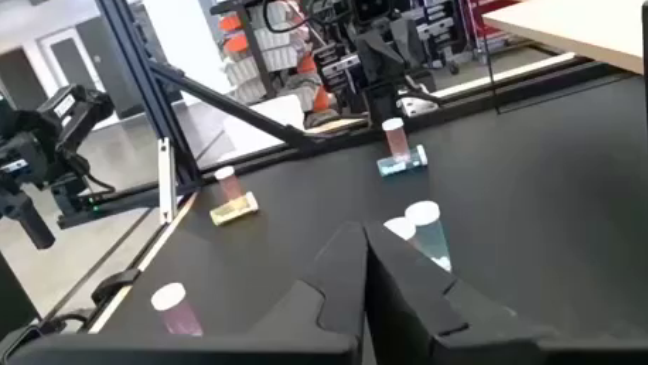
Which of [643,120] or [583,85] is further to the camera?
[583,85]

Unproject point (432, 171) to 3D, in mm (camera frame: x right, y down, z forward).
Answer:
(135, -14, 572)

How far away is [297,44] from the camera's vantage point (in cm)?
279.8

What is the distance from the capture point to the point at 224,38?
2776mm

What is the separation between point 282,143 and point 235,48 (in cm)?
212.9

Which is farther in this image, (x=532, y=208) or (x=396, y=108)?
(x=396, y=108)

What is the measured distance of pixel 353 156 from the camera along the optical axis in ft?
2.323

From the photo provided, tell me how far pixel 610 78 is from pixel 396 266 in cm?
74.1

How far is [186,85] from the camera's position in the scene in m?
0.731

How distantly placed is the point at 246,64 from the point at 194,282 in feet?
8.006

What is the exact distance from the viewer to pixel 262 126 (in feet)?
2.470

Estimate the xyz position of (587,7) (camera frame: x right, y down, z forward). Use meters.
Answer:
(0.266, -0.177, 0.453)

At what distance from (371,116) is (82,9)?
4337mm

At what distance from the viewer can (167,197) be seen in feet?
2.386

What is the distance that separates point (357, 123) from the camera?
31.17 inches

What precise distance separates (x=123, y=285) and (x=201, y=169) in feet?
1.032

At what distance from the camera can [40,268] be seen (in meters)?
2.721

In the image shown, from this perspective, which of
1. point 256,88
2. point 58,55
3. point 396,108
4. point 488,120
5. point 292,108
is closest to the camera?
point 488,120

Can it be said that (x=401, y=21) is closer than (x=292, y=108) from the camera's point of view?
Yes

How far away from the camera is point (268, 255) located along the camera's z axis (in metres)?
0.508

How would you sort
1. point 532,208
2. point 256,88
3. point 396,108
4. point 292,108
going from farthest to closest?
point 256,88 → point 292,108 → point 396,108 → point 532,208

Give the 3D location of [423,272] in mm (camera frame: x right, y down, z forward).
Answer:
(17, 15, 77)

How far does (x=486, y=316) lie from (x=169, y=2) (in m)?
5.115
